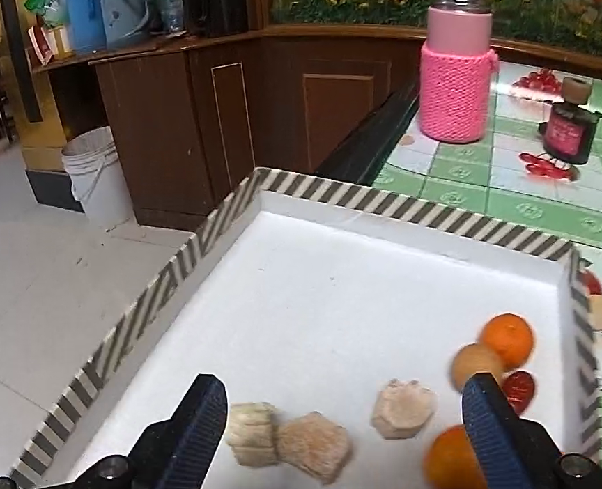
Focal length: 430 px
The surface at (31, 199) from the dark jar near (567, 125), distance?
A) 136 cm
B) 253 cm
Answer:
B)
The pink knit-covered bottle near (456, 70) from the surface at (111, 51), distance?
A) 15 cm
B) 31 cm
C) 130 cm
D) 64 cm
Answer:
C)
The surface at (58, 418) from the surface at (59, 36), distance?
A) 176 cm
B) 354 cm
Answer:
A)
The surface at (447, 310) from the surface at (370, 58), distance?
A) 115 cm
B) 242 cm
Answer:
A)
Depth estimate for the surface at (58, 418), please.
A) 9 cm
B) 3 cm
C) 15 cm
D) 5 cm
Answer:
C)
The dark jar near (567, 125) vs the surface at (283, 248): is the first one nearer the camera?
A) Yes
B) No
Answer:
B)
